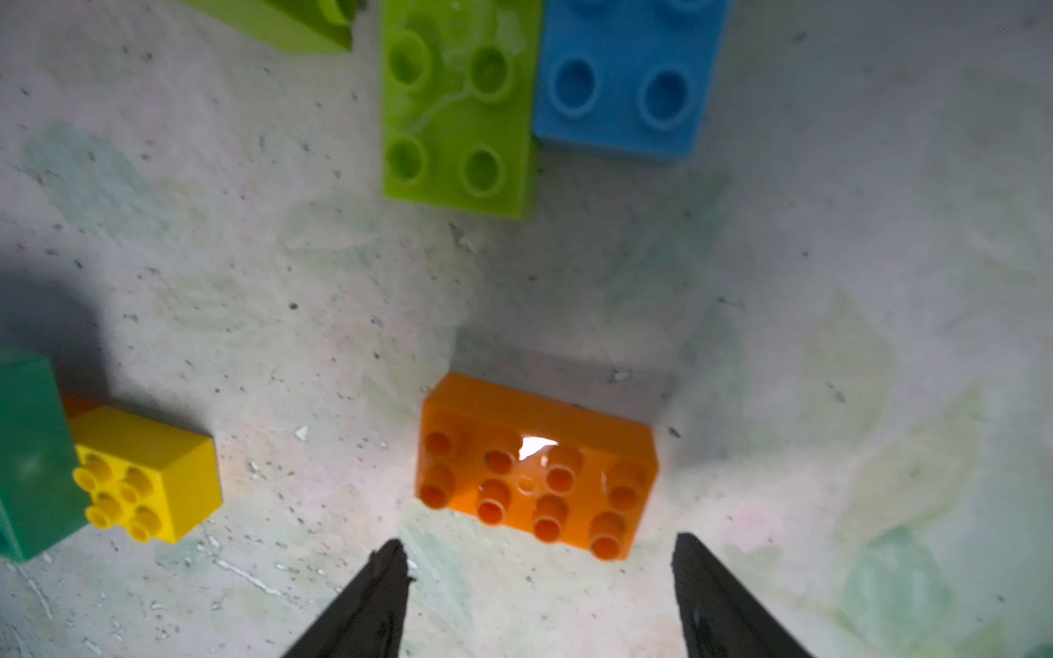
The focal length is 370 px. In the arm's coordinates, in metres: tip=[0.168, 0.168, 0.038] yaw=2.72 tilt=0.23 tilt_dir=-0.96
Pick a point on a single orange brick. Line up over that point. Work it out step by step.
Single orange brick: at (535, 484)
Going straight down, the gripper lands at: (539, 528)
Offset right in the picture ≈ -0.002 m
Offset up in the picture ≈ 0.011 m
Picture right, in the arm's axes = (cos(yaw), sin(yaw)) = (cos(2.72), sin(2.72)) = (-0.912, 0.409)
Picture up, in the arm's axes = (-sin(yaw), cos(yaw)) = (-0.409, -0.912)
Move = offset right × picture right + offset up × picture up = -0.002 × (-0.912, 0.409) + 0.011 × (-0.409, -0.912) = (-0.003, -0.011) m
New position = tip + move = (0.168, 0.168) + (-0.003, -0.011) = (0.165, 0.157) m
Distance to move = √((-0.003)² + (-0.011)²) = 0.011 m
Lined up before moving (within 0.02 m)? 0.011 < 0.02, so yes
